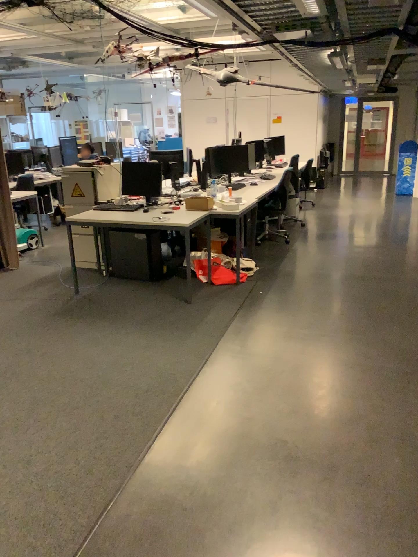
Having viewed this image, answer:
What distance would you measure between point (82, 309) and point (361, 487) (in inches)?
108

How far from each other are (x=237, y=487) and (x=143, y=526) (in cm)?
43

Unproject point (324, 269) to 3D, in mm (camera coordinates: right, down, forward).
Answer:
(1213, -27, 4836)

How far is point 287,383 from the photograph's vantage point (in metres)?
2.80

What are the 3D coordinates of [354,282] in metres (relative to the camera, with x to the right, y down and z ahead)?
(1.39, 0.10, 4.40)

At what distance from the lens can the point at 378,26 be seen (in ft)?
10.3

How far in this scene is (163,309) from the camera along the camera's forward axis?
3.98m

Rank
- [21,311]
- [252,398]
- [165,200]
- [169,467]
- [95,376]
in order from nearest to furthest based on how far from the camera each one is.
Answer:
[169,467] → [252,398] → [95,376] → [21,311] → [165,200]

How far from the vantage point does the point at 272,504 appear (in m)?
1.91

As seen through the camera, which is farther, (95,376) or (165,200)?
(165,200)

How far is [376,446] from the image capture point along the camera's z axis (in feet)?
7.29

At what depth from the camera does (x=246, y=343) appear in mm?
3316

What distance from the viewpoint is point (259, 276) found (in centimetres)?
474

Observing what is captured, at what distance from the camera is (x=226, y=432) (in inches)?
92.8

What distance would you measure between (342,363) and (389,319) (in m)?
0.82

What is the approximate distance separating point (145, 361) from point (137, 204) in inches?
84.2

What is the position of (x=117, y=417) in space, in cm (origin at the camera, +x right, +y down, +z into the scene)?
(-49, 78, 250)

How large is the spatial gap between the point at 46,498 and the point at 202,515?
26.6 inches

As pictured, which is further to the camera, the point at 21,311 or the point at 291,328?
the point at 21,311

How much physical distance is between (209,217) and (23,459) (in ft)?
9.26

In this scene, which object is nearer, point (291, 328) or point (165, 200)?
point (291, 328)

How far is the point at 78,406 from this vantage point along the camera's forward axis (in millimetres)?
2607

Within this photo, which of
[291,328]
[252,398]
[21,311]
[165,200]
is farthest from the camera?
[165,200]
